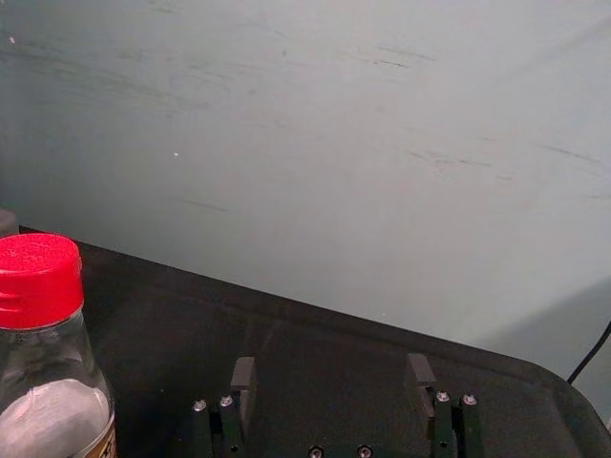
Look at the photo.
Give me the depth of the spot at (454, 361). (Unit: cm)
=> 38.4
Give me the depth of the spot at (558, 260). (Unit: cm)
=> 65.2
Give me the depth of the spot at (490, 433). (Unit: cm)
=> 31.8
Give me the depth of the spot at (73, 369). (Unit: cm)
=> 16.4
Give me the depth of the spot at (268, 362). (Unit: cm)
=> 34.0
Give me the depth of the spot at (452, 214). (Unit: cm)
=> 65.4
